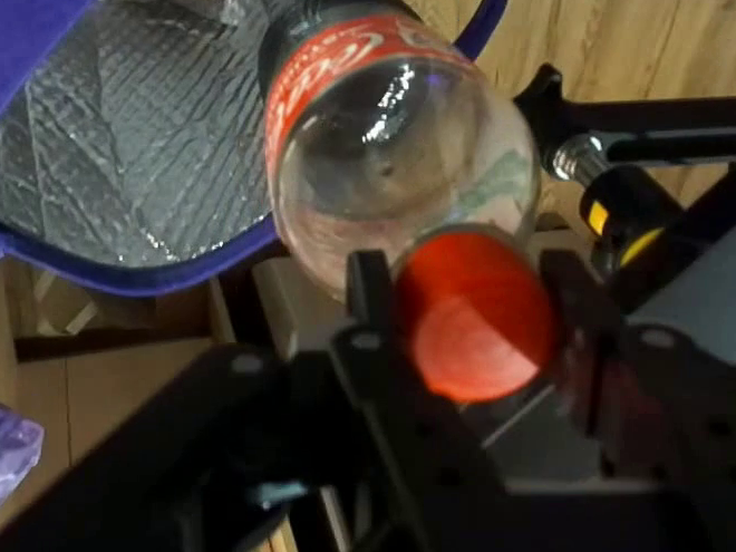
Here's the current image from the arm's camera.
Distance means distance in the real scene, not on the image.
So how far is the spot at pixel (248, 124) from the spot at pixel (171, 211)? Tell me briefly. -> Just about 8.7 cm.
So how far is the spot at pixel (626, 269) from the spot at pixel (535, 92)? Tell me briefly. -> Just about 10.5 cm.
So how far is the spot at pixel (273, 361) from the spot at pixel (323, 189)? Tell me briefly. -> Just about 9.0 cm.
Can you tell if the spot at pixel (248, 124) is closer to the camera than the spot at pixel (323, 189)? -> no
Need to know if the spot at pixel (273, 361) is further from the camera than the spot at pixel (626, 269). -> no
